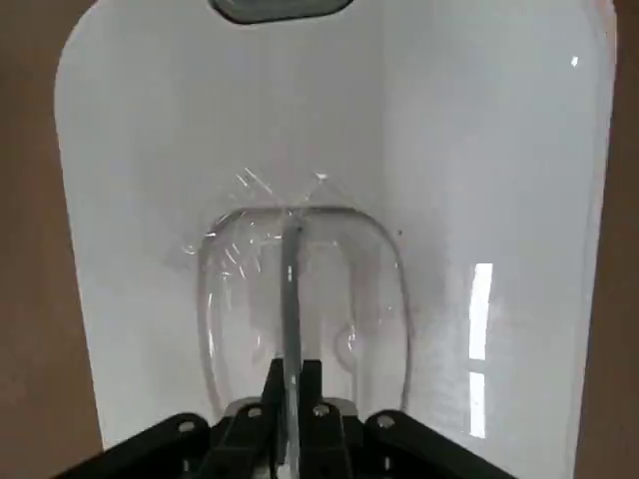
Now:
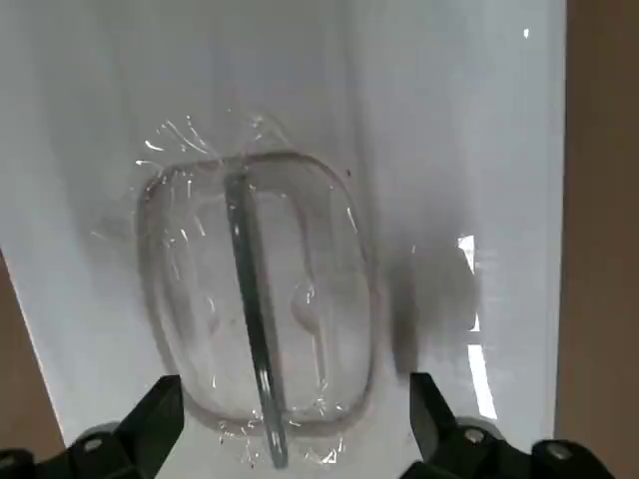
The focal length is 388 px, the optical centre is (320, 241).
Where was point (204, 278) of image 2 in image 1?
[254, 312]
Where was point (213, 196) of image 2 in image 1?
[272, 239]
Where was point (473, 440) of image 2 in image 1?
on the gripper
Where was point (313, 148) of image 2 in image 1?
[369, 207]
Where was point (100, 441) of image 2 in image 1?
on the gripper
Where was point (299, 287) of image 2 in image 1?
[342, 329]
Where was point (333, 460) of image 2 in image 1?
hidden
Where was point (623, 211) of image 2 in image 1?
out of view
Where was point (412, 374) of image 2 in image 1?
on the gripper
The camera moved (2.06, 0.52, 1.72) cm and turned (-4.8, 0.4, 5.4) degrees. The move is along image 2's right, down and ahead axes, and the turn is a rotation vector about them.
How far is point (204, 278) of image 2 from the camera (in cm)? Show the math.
In image 1: (254, 312)
Lens distortion: small
With the camera's turn undone = (254, 312) rotated by (4.8, -0.4, -5.4) degrees = (257, 285)
Shift in x = 257 − 204 = 53 px
Pixels from centre = 257 − 320 = -63 px
Depth = (focal length × move right − pixels from centre × move ahead) ÷ shift = (388 × 2.06 − (-63) × 1.72) ÷ 53 = (799.28 − (-108.36)) ÷ 53 = 907.64 ÷ 53 = 17.1 cm
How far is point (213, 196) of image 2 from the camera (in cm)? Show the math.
In image 1: (272, 239)
Lens distortion: small
With the camera's turn undone = (272, 239) rotated by (4.8, -0.4, -5.4) degrees = (268, 211)
Shift in x = 268 − 213 = 55 px
Pixels from centre = 268 − 320 = -52 px
Depth = (focal length × move right − pixels from centre × move ahead) ÷ shift = (388 × 2.06 − (-52) × 1.72) ÷ 55 = (799.28 − (-89.44)) ÷ 55 = 888.72 ÷ 55 = 16.2 cm
